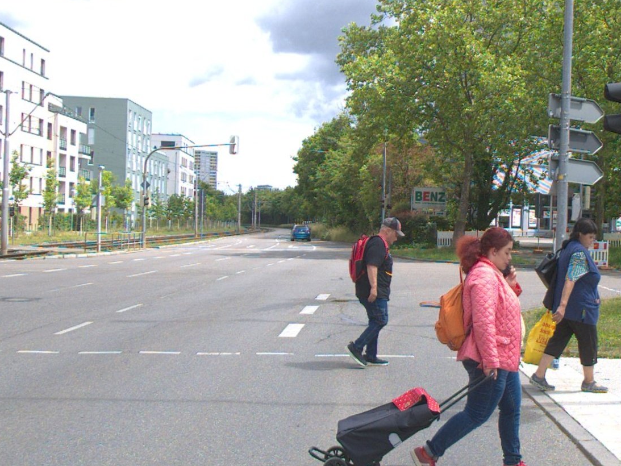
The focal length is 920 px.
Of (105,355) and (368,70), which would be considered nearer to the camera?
(105,355)

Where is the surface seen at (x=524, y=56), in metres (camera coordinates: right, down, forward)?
(9.55, -7.54, 40.37)

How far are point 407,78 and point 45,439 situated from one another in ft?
122

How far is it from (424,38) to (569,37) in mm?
29224

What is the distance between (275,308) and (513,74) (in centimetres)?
2574

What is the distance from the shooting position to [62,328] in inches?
532

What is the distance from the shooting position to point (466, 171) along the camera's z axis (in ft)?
152

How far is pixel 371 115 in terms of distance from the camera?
46.5 m

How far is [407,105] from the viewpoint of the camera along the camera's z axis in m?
42.0

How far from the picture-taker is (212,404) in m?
8.00

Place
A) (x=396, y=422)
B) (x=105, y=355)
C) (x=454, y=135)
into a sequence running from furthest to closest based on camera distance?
(x=454, y=135)
(x=105, y=355)
(x=396, y=422)

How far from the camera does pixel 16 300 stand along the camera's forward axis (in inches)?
712

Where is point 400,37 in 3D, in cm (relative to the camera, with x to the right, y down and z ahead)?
(449, -936, 4573)

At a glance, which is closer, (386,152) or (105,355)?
(105,355)

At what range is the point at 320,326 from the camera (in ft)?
45.1

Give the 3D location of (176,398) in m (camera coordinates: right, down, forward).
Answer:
(-1.19, 1.41, 8.35)

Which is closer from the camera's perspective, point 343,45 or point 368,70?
point 368,70

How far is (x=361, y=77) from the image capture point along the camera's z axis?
4085cm

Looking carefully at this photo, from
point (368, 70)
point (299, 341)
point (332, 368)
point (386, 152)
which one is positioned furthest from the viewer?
point (386, 152)

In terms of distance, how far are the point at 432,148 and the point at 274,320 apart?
40.5 meters

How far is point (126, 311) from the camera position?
1601cm

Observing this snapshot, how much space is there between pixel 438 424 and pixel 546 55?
40.0 meters

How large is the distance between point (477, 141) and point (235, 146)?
14.7 m
